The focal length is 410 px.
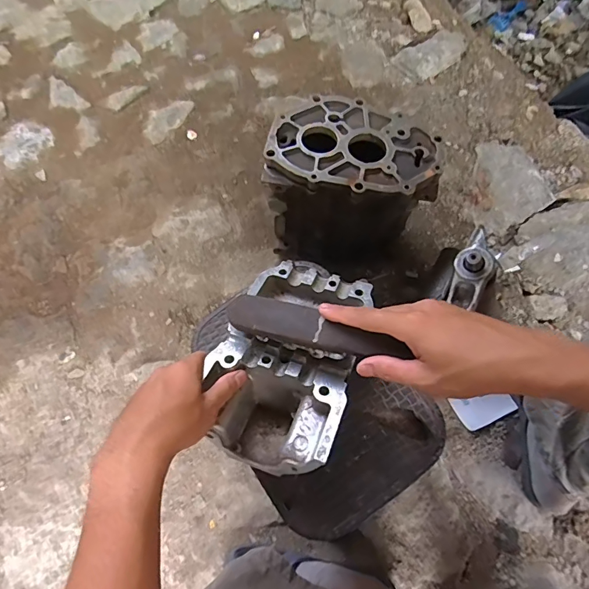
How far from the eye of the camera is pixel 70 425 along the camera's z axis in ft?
2.439

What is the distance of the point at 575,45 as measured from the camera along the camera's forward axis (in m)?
1.767

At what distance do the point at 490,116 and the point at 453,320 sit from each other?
0.818 metres

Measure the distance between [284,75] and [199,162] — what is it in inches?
12.45

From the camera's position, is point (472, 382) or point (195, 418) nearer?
point (472, 382)

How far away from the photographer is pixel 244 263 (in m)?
0.854

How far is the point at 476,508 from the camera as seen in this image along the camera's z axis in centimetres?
63.9

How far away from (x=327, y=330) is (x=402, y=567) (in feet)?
1.522

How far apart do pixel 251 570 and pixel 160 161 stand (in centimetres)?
82.0

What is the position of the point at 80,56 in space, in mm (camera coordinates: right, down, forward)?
(-553, -615, 1063)

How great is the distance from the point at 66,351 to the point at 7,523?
29.4 cm

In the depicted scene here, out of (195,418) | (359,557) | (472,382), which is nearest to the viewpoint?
(472,382)

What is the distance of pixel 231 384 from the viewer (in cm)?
38.6

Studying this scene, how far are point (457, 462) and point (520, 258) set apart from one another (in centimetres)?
40.0

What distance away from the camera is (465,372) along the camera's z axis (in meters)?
0.298

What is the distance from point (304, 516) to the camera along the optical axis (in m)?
0.402

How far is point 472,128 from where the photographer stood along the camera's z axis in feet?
2.993

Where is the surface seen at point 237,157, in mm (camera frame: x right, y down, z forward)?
(-132, -315, 946)

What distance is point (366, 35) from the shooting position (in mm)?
1046

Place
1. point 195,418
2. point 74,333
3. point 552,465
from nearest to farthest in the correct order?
point 195,418 → point 552,465 → point 74,333

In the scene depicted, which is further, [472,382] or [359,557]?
[359,557]

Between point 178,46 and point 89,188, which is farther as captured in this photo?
point 178,46

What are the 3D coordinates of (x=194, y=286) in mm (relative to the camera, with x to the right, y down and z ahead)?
(-204, -16, 841)
